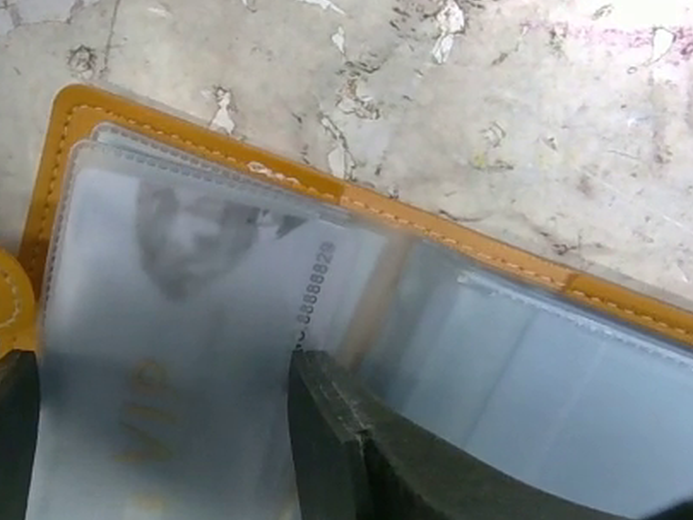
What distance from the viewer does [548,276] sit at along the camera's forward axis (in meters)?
0.144

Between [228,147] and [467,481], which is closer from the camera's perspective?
[467,481]

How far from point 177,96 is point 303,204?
0.032 m

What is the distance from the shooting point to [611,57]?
0.133 meters

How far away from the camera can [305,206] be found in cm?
13.9

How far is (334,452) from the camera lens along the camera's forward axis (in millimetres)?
106

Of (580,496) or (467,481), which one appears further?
(580,496)

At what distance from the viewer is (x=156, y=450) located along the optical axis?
0.152m

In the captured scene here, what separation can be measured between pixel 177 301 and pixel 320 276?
1.10 inches

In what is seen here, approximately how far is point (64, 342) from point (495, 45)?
0.316 ft

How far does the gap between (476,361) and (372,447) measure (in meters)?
0.051

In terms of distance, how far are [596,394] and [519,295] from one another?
0.88 inches

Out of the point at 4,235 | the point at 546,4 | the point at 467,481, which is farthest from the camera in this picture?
the point at 4,235

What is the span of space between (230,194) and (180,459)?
0.193 ft

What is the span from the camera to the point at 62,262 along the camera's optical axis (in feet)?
0.442

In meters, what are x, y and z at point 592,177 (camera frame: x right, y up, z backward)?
(0.042, 0.014, -0.139)

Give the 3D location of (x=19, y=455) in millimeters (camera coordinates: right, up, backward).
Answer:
(-55, -33, -117)

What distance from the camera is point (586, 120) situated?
0.136 m

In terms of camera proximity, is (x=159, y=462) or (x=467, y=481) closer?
(x=467, y=481)

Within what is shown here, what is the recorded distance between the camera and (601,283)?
144 millimetres

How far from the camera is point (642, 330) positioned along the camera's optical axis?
14.4cm

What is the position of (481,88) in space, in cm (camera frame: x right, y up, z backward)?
(2.3, 3.0, -13.6)

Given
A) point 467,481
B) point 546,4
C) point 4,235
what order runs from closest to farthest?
1. point 467,481
2. point 546,4
3. point 4,235
